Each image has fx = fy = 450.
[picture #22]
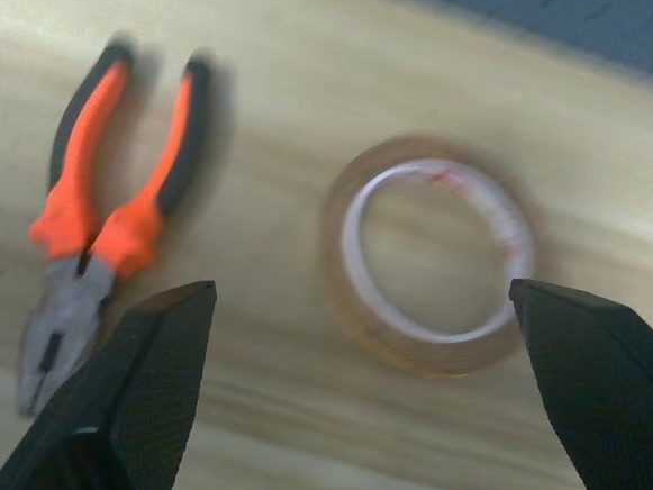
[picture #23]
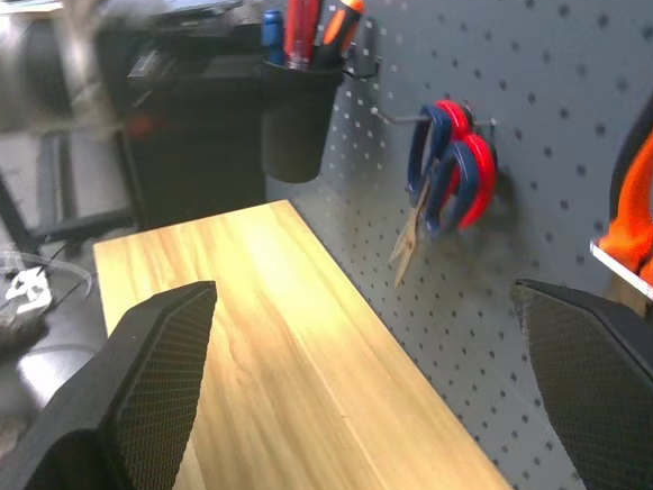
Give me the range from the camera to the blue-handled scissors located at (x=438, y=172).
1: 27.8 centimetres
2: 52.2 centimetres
1
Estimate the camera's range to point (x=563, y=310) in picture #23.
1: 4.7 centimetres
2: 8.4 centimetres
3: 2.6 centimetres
2
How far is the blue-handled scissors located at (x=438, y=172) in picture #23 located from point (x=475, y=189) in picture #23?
2.6 centimetres
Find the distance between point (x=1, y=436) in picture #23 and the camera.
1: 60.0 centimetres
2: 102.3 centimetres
2
